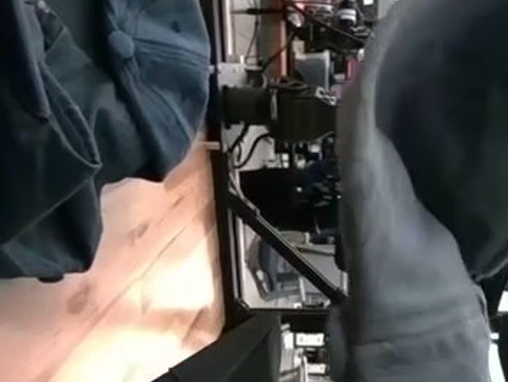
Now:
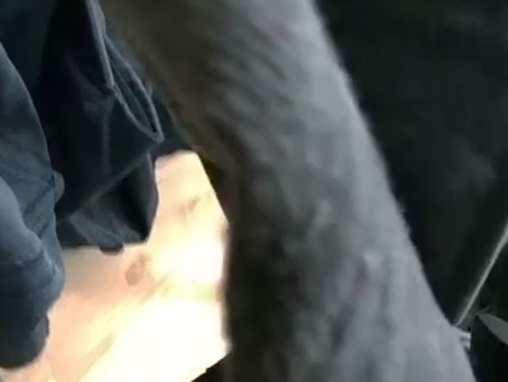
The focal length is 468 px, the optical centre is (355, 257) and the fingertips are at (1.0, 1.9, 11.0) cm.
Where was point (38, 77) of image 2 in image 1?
out of view
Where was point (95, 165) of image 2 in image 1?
[30, 192]
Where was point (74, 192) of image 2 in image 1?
[5, 220]
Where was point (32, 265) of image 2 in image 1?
out of view
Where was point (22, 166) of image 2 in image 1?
out of view
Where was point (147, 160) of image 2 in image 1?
[88, 187]
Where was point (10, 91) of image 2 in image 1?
out of view
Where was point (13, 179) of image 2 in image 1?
out of view
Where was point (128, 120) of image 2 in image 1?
[64, 148]
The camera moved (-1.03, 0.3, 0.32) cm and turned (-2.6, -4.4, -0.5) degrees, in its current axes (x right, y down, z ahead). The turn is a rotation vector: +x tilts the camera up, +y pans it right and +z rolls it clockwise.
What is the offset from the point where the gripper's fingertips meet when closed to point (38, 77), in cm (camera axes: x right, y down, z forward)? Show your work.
Same point in image 1: out of view, so can't triangulate
Depth by eye ≈ 21.0 cm
Right of the camera ≈ -14.5 cm
Down from the camera ≈ -8.2 cm
From the fingertips = (right, down, depth) - fingertips = (-14.5, -8.2, 21.0) - (1.0, 1.9, 11.0) = (-15.5, -10.1, 10.0) cm
Between the fingers? no
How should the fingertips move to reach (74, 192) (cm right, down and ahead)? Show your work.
Same point in image 1: (5, 220)
Lens distortion: small
With the camera's turn undone = (5, 220) rotated by (2.6, 4.4, 0.5) degrees = (57, 198)
Parallax in x = 57 - 74 = -17 px
Pixels from centre = 57 - 355 = -298 px
Depth = (focal length · move right - pixels from centre · move ahead) / parallax = (468 · (-1.03) - (-298) · 0.32) / (-17) = (-482.04 - (-95.36)) / (-17) = -386.68 / (-17) = 22.7 cm
Right of the camera ≈ -13.8 cm
Down from the camera ≈ -3.2 cm
From the fingertips = (right, down, depth) - fingertips = (-13.8, -3.2, 22.7) - (1.0, 1.9, 11.0) = (-14.8, -5.1, 11.7) cm
Between the fingers? no
